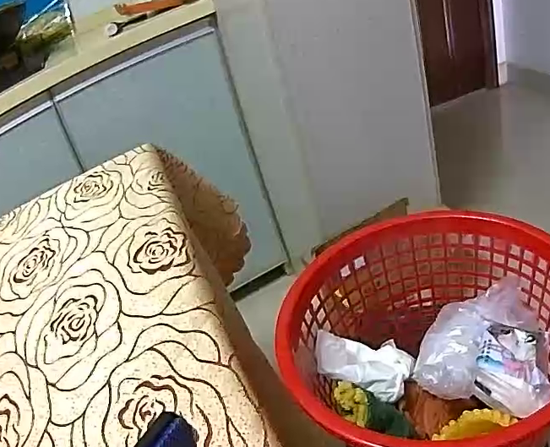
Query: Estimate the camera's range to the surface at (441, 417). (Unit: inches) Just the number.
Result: 13.7
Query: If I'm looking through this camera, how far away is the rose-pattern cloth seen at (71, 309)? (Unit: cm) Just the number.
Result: 41.5
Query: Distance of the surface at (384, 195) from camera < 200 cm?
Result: yes
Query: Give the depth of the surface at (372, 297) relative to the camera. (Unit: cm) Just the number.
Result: 39.8
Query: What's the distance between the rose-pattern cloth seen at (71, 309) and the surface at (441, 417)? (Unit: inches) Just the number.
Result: 12.2
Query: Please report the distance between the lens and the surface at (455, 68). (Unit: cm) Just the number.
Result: 213.7
